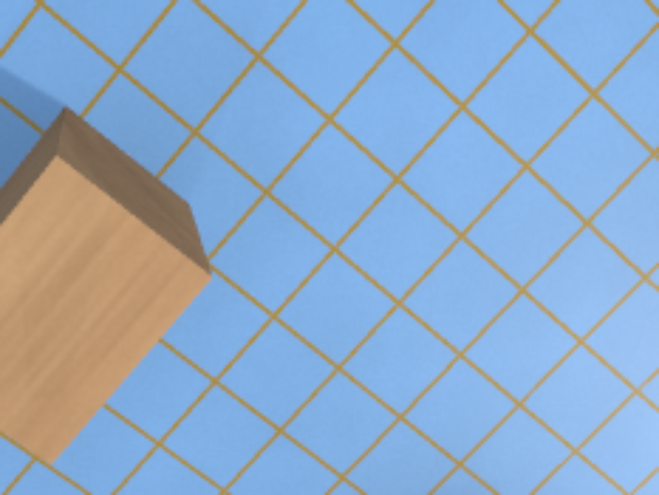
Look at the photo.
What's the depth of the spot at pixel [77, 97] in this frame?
Roughly 17.0 centimetres.
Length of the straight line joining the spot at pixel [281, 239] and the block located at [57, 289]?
Roughly 5.4 centimetres.
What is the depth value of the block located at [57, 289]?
Roughly 13.8 centimetres.
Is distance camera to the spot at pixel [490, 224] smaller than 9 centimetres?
No.
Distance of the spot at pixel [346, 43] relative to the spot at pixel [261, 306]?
Roughly 4.6 centimetres.
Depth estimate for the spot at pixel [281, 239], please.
Roughly 18.4 centimetres.
